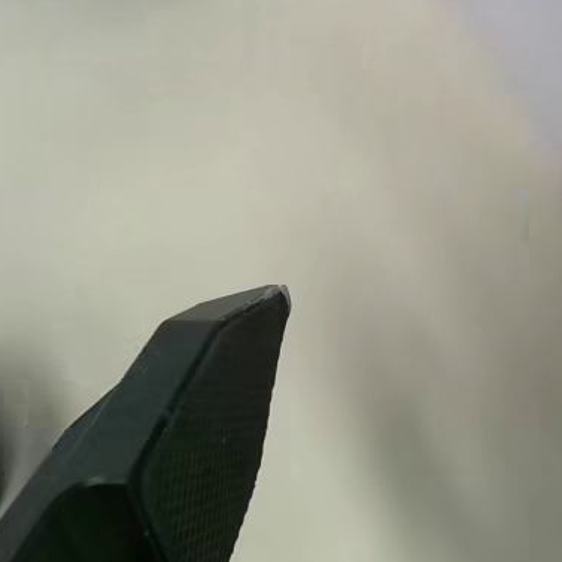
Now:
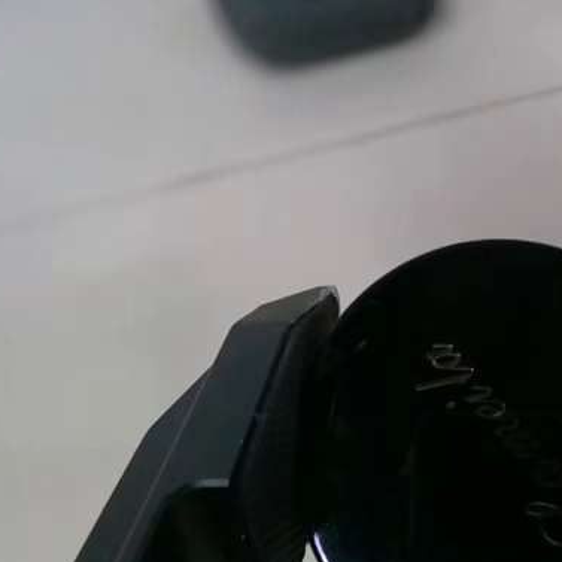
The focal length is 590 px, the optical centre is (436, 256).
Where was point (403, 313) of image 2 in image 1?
moved
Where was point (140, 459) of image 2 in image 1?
on the gripper
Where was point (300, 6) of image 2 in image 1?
out of view
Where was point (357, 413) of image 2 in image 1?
moved
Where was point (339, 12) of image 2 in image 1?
out of view
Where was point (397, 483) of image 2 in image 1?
moved
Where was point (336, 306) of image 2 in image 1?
on the gripper
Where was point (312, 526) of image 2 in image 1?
on the gripper
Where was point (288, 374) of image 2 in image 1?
on the gripper
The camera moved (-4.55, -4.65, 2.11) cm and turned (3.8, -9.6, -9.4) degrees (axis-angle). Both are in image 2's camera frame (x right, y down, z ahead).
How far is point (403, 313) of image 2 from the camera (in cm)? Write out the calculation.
Match in image 1: it moved, so can't triangulate
Depth by eye ~ 7.8 cm
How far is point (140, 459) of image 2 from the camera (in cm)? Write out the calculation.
Match in image 1: it moves with the camera, so can't triangulate
Depth by eye ~ 5.9 cm
